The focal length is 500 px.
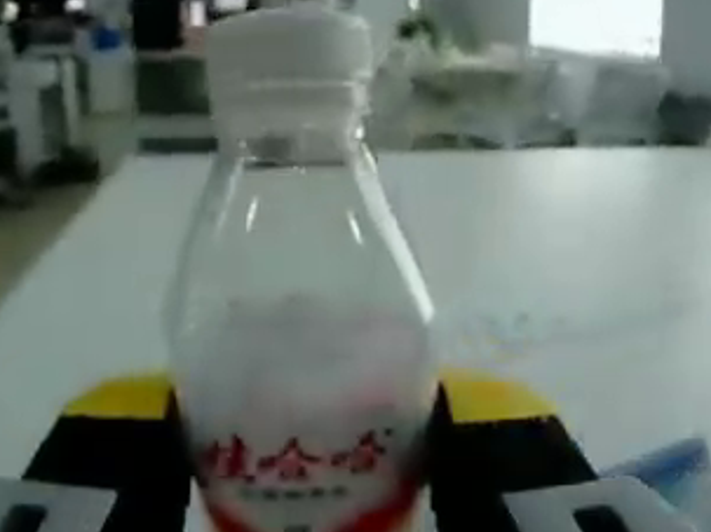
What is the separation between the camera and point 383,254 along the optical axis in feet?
0.277

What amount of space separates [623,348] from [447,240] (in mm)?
256

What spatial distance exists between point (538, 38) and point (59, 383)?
14.962 feet

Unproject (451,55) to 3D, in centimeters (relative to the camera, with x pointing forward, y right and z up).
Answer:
(306.3, 66.8, 137.4)

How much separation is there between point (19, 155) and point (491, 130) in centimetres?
280.1

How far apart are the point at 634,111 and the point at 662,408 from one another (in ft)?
7.512

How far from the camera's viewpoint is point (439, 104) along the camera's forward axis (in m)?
3.123

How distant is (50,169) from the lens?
9.600ft

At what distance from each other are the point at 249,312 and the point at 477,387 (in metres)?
0.052

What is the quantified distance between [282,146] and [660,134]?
268.7 cm

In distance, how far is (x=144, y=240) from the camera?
1.785 feet

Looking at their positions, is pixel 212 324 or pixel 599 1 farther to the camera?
pixel 599 1

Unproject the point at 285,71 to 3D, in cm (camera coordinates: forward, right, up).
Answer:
(7.5, -1.1, 3.1)

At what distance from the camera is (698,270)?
0.499m

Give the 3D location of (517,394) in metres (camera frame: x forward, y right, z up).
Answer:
(0.097, 0.033, -0.027)

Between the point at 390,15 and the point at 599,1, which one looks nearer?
the point at 599,1

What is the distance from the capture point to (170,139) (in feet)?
6.382

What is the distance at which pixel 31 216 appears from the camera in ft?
8.265

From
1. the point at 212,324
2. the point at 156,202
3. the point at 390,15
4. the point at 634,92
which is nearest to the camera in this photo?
the point at 212,324

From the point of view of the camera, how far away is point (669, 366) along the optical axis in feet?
1.163

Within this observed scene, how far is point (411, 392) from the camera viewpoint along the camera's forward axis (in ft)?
0.287

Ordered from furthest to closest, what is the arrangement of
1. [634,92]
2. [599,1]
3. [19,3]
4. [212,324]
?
[599,1]
[19,3]
[634,92]
[212,324]

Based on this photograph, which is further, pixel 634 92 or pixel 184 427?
pixel 634 92
